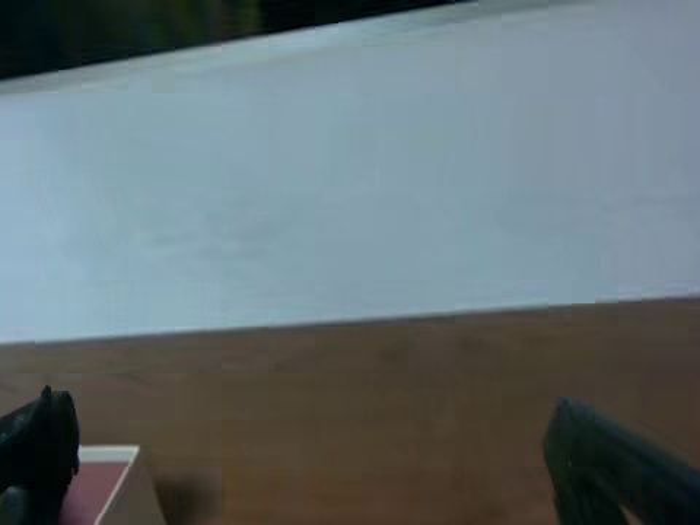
Question: Tell me the distance from the viewpoint to the pale wall at pixel column 330, row 190. I need it in centimeters.
Answer: 58.2

Question: distance the spot at column 19, row 169 and the pale wall at pixel column 330, row 190
I need it in centimeters.
Answer: 40.9

Question: What's the camera depth reading for the spot at column 181, row 51 in centimeters?
Answer: 55.1

Question: Estimate depth: the spot at column 572, row 247. I need it in centimeters.
Answer: 60.0

Question: depth of the spot at column 508, row 121
I need it in centimeters.
Answer: 54.8

